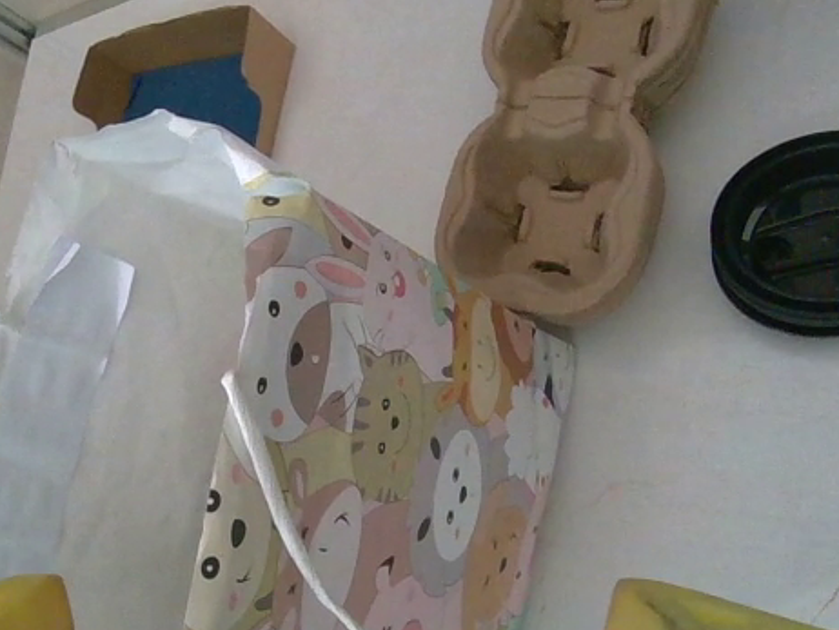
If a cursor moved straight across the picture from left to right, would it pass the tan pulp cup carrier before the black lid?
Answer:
yes
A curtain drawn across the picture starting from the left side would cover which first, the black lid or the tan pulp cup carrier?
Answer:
the tan pulp cup carrier
